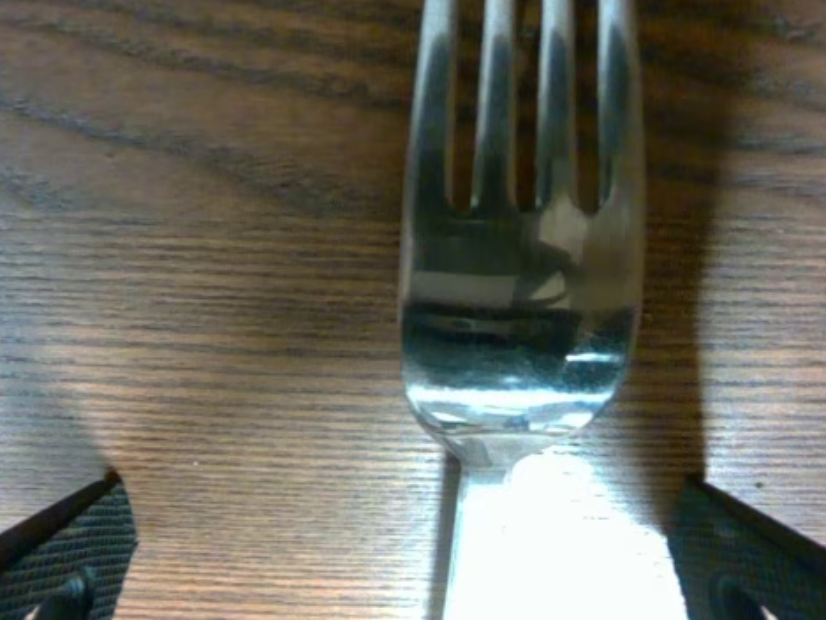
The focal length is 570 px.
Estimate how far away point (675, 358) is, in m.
0.08
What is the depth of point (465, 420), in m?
0.07
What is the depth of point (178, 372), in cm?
8.5
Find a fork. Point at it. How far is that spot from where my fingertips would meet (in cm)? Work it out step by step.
Where the fingertips would meet: at (393, 510), depth ≈ 9.5 cm
Fork: at (518, 275), depth ≈ 6.3 cm
Forward = object depth - fingertip depth = 6.3 - 9.5 = -3.2 cm
Right of the fingertips ≈ 1.4 cm
Down from the fingertips ≈ -3.8 cm
Straight-line distance = √(forward² + right² + down²) = √((-3.2)² + 1.4² + (-3.8)²) = 5.2 cm
